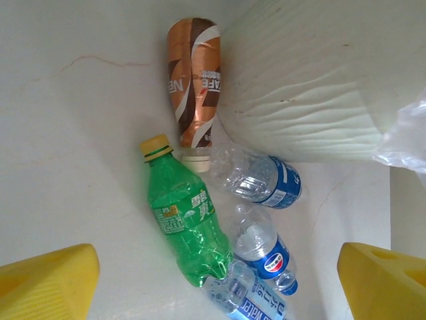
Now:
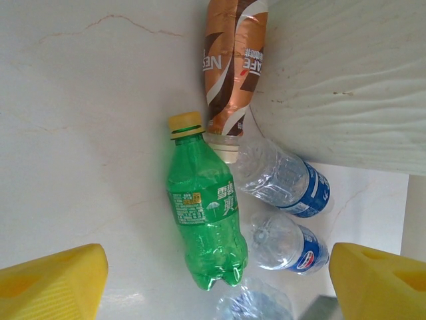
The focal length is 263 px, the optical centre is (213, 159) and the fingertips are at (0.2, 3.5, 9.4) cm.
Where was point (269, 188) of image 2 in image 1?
[243, 188]
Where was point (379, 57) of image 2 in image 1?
[308, 68]
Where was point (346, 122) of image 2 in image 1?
[295, 124]
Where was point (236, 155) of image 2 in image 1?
[208, 163]
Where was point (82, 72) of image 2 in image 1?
[61, 109]
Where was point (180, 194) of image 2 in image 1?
[160, 209]
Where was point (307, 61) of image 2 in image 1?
[256, 75]
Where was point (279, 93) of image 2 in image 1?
[240, 105]
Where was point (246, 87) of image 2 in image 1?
[208, 103]
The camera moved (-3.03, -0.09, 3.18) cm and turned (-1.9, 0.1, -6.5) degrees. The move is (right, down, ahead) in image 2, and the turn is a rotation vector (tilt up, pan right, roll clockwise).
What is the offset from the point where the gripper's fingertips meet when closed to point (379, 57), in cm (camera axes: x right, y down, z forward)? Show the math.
Match in image 1: (308, 68)
Lens distortion: small
Without the rotation = (308, 68) rotated by (1.9, -0.1, 6.5) degrees = (319, 70)
Disparity in x = 319 − 379 = -60 px
Pixels from centre = 319 − 213 = 106 px
Depth = (focal length × move right − pixels from centre × move ahead) / disparity = (263 × (-3.03) − 106 × 3.18) / (-60) = (-796.89 − 337.08) / (-60) = -1133.97 / (-60) = 18.9 cm
Right of the camera ≈ 12.2 cm
Down from the camera ≈ -7.4 cm
Offset = (right, down, depth) − fingertips = (12.2, -7.4, 18.9) − (0.2, 3.5, 9.4) = (12.0, -10.9, 9.5) cm
Would the fingertips close on that exact spot? no
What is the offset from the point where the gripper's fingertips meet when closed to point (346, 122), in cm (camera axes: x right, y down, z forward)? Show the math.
Match in image 1: (295, 124)
Lens distortion: small
Without the rotation = (295, 124) rotated by (1.9, -0.1, 6.5) degrees = (299, 125)
Disparity in x = 299 − 346 = -47 px
Pixels from centre = 299 − 213 = 86 px
Depth = (focal length × move right − pixels from centre × move ahead) / disparity = (263 × (-3.03) − 86 × 3.18) / (-47) = (-796.89 − 273.48) / (-47) = -1070.37 / (-47) = 22.8 cm
Right of the camera ≈ 11.7 cm
Down from the camera ≈ -3.3 cm
Offset = (right, down, depth) − fingertips = (11.7, -3.3, 22.8) − (0.2, 3.5, 9.4) = (11.5, -6.8, 13.4) cm
Would the fingertips close on that exact spot? no
